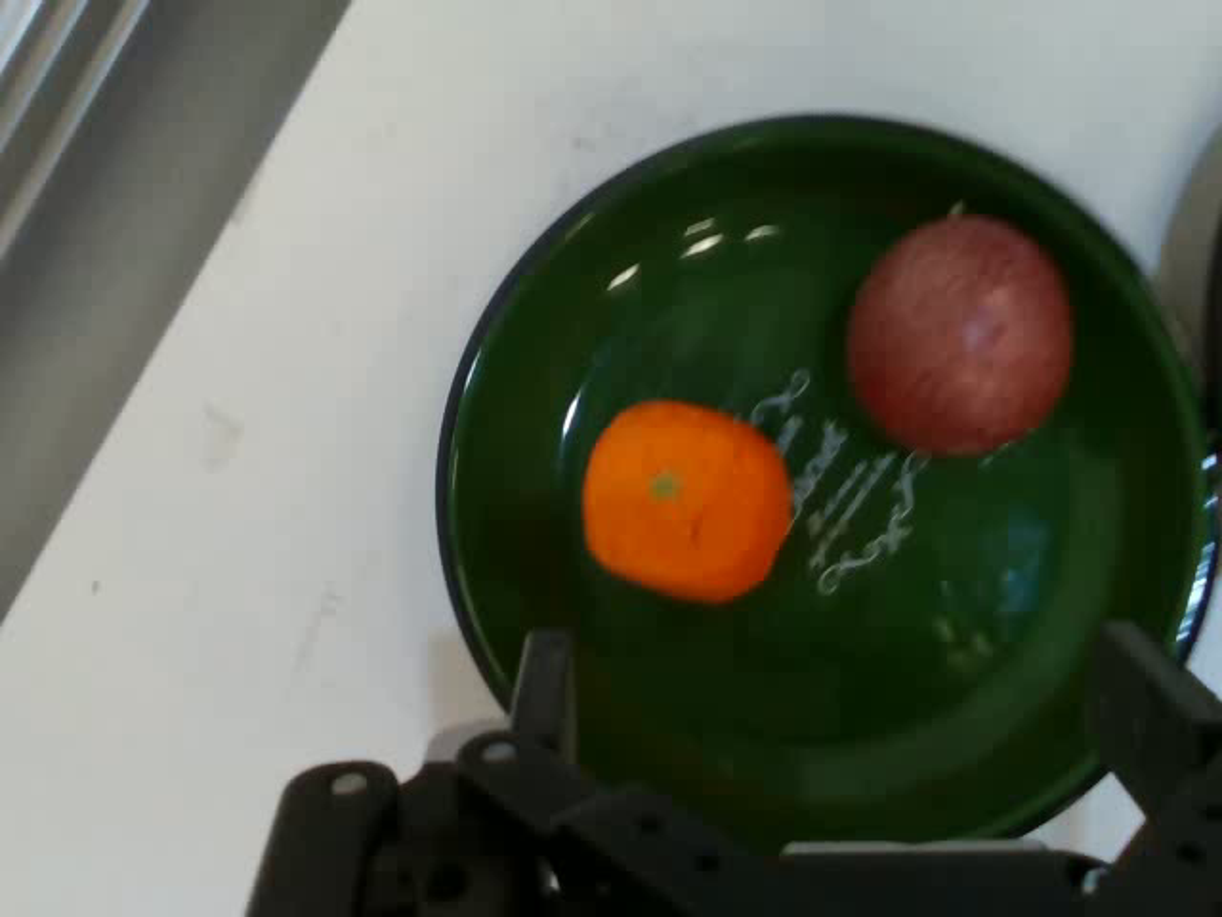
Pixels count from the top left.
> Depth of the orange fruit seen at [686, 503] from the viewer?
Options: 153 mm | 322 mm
322 mm
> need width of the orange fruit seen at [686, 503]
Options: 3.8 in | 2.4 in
2.4 in
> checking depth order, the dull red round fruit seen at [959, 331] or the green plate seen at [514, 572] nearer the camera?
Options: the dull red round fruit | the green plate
the dull red round fruit
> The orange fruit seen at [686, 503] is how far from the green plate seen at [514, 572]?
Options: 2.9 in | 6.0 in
2.9 in
